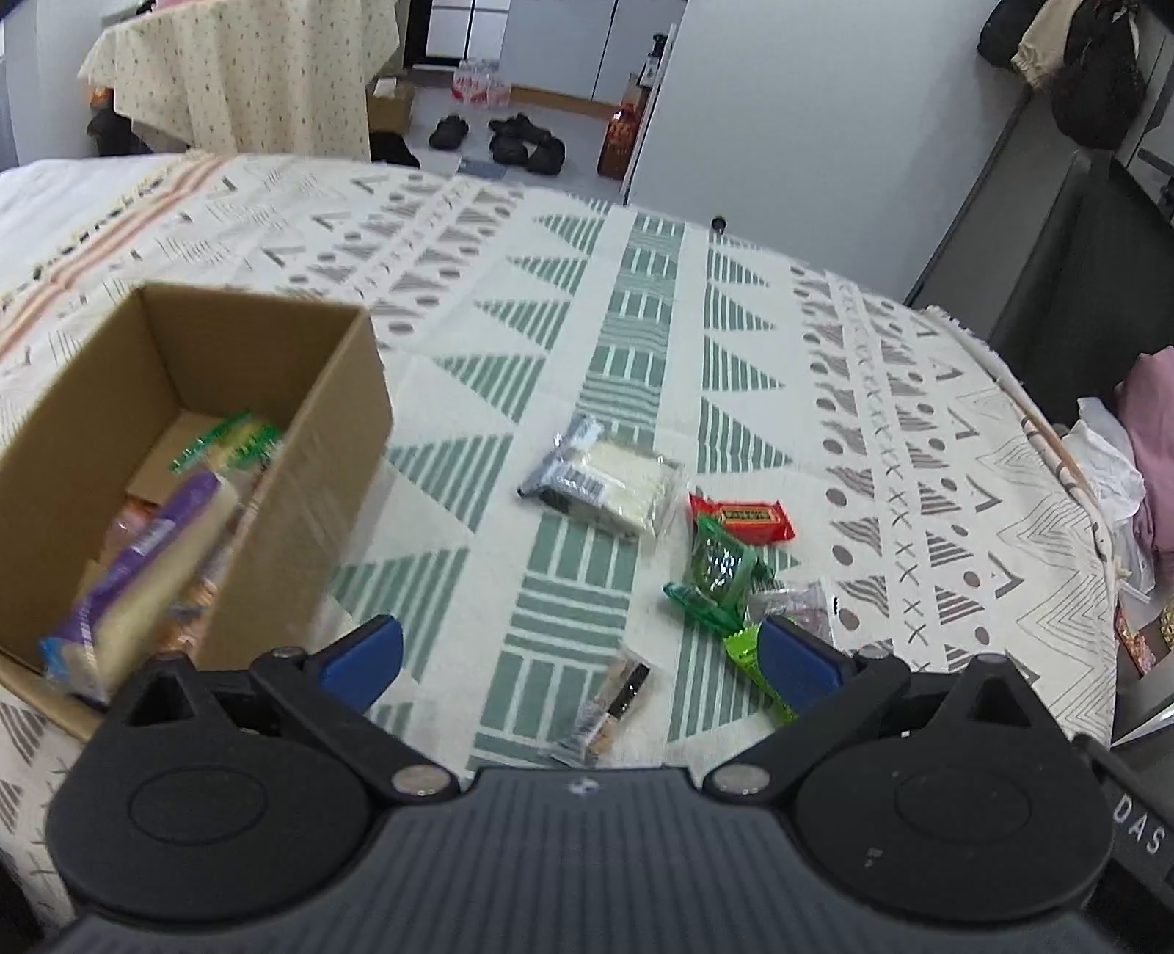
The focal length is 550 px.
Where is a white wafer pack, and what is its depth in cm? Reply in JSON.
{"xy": [613, 481], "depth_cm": 28.1}
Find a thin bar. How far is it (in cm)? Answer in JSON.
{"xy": [613, 709], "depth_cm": 20.8}
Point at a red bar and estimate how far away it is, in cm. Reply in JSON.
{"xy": [743, 516], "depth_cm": 29.3}
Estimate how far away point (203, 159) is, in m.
0.485
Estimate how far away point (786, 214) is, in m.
1.316
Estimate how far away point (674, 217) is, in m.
1.420
